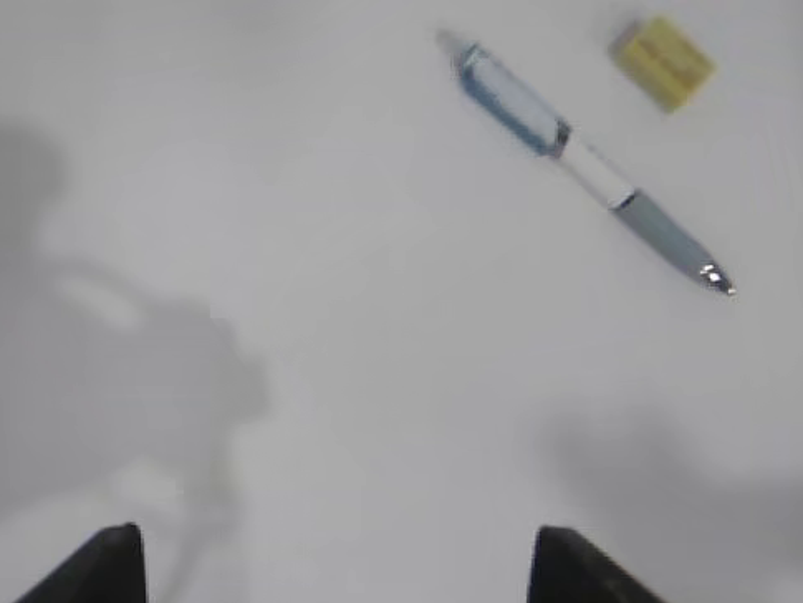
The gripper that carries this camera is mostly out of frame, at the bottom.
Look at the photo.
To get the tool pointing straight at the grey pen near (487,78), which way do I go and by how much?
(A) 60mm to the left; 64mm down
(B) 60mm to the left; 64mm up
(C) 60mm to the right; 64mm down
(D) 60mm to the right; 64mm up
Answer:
(D)
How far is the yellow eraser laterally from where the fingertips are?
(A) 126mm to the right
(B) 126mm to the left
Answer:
(A)
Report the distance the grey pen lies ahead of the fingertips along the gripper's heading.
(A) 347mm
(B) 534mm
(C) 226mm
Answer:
(C)
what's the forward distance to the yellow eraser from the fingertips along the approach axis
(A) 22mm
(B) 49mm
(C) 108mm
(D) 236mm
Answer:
(D)
